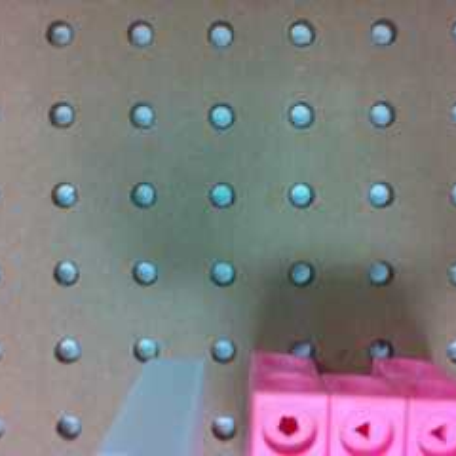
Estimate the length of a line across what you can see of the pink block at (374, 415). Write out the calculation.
Real span ≈ 1.9 cm
Edges: (331, 415), (405, 415)
Span in the image = 405 - 331 = 74 px
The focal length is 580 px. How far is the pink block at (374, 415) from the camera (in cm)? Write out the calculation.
Distance = focal length × real span / span in the image = 580 × 1.9 / 74 = 14.9 cm
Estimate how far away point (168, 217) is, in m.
0.186
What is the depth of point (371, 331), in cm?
18.8
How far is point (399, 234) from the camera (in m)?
0.186
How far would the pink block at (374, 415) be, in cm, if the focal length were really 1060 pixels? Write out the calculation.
Distance = focal length × real span / span in the image = 1060 × 1.9 / 74 = 27.2 cm
